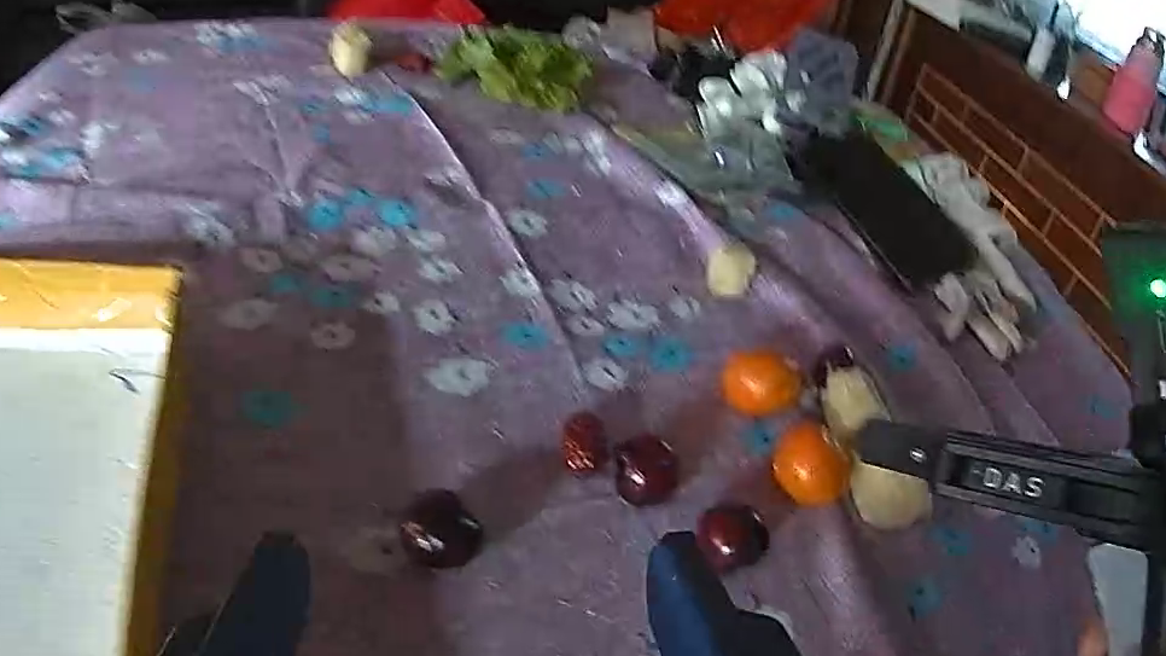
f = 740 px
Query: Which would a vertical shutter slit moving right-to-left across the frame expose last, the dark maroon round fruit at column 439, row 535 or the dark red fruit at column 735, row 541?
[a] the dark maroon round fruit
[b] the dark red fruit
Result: [a] the dark maroon round fruit
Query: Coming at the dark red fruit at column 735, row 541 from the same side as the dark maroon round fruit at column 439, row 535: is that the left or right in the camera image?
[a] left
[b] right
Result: [a] left
